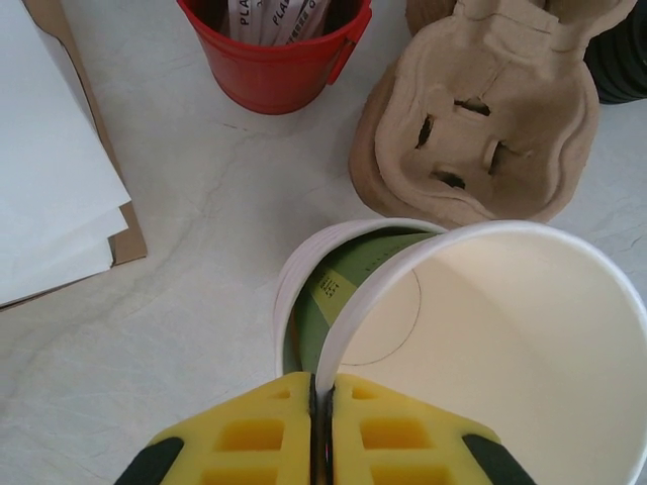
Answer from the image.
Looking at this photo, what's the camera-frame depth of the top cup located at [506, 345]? Close to 13.5 cm.
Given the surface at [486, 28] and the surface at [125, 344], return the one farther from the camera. The surface at [125, 344] is the more distant one.
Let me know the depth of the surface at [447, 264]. The surface at [447, 264] sits about 14.5 cm away.
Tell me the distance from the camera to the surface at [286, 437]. About 6.2 cm from the camera.
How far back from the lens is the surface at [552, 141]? It's 20.3 cm away.
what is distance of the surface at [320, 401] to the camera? Close to 8.0 cm.
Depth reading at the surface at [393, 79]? Its depth is about 20.0 cm.
